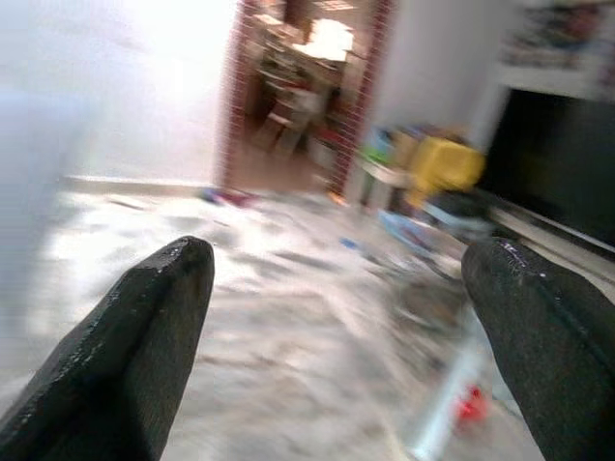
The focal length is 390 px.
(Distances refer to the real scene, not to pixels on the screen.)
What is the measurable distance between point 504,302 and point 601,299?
0.018 m

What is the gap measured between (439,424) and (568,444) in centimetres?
103.2

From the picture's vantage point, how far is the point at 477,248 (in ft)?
0.374

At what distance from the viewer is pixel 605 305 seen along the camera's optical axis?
70mm

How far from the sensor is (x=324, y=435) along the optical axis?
3.317 ft

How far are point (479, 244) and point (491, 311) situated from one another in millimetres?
30

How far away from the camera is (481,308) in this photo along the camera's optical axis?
10.0cm

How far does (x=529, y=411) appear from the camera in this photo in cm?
7.9

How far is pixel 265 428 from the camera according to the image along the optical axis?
995mm

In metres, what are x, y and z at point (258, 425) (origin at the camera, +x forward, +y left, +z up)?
(1.000, 0.125, -0.498)

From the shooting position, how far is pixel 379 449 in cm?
100.6

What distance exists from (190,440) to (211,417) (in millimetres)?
74

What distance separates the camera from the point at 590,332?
0.207ft

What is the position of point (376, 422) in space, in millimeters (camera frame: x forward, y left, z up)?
(1075, -189, -527)

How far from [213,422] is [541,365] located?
3.465 feet

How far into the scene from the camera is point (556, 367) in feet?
0.222

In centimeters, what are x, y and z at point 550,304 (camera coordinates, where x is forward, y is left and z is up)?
(6.9, -4.3, -1.3)
